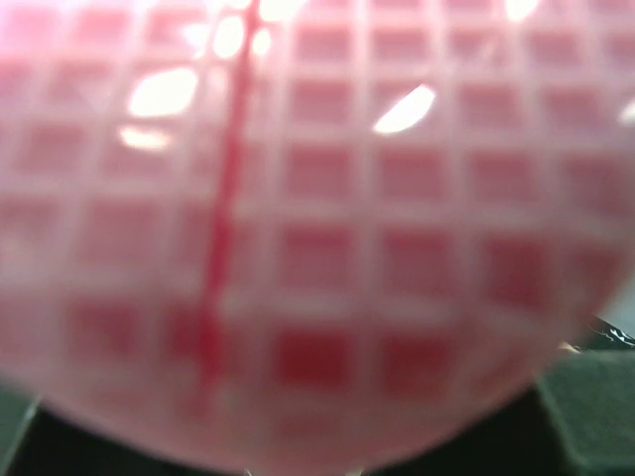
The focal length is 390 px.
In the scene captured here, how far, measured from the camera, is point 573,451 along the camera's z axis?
3.0cm

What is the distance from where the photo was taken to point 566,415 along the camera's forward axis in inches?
1.23

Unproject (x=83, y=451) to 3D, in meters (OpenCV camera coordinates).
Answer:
(-0.018, 0.017, 0.030)

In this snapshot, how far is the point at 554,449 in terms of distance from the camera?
30 mm

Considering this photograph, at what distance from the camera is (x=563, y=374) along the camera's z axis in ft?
0.11

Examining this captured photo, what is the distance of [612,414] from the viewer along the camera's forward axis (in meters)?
0.03

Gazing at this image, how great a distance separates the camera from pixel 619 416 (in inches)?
1.23

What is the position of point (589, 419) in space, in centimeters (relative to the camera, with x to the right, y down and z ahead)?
(2.3, 1.4, 3.1)

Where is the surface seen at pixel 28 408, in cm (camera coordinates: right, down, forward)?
(-2.4, 1.4, 3.2)

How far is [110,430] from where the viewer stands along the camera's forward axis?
0.03 metres

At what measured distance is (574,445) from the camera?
0.03m

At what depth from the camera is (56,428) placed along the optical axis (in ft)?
0.10
